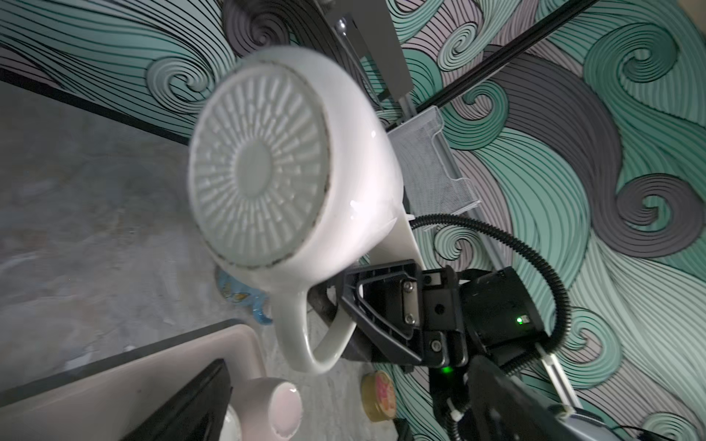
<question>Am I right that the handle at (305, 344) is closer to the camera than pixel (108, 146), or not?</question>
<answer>yes</answer>
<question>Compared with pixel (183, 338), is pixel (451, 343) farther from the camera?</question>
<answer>no</answer>
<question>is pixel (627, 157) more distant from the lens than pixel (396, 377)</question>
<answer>no</answer>
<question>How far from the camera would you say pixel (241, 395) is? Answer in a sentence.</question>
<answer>Seen from the camera, pixel (241, 395) lies at a depth of 11.3in.</answer>
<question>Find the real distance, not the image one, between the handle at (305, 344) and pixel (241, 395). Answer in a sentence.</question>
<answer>The handle at (305, 344) and pixel (241, 395) are 9.9in apart.</answer>
